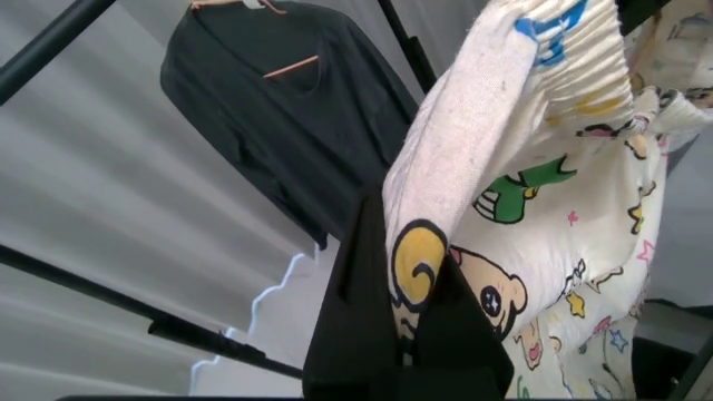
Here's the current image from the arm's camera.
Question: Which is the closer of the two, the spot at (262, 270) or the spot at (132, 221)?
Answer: The spot at (132, 221).

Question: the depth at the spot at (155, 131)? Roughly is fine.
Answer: Approx. 107 cm.

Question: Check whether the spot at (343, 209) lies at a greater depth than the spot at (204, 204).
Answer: No.

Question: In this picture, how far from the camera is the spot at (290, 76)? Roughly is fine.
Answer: Approx. 57 cm.

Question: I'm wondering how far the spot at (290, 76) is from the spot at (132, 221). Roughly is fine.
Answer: Approx. 88 cm.

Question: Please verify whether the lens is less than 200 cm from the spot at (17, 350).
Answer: Yes.

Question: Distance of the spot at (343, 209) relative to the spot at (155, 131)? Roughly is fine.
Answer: Approx. 65 cm.

